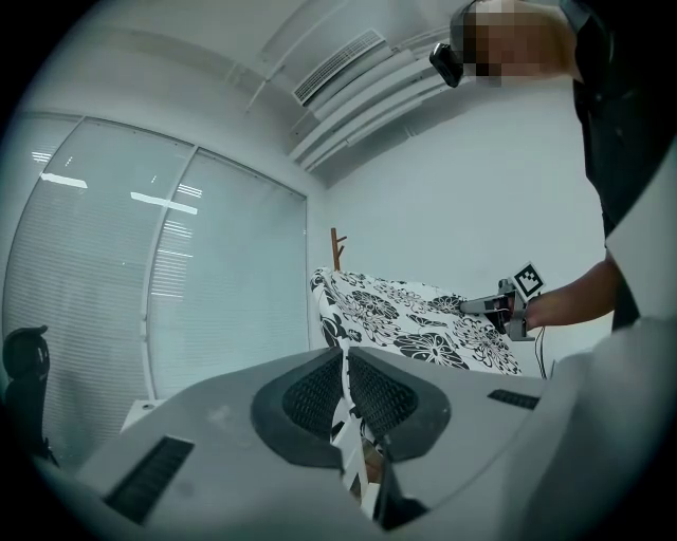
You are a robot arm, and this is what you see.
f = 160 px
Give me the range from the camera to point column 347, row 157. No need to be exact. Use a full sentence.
As far as I can tell, point column 347, row 157 is 129 cm from the camera.

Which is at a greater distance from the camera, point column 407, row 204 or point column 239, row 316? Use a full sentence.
Between point column 407, row 204 and point column 239, row 316, the object deeper in the scene is point column 407, row 204.

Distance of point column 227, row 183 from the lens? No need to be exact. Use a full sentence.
As far as I can tell, point column 227, row 183 is 101 cm from the camera.

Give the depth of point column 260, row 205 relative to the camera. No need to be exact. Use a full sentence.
Point column 260, row 205 sits 121 cm from the camera.

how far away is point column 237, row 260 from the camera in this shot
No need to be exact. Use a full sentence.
Point column 237, row 260 sits 96 cm from the camera.

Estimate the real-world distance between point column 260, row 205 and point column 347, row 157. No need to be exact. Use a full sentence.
The real-world distance between point column 260, row 205 and point column 347, row 157 is approximately 88 cm.

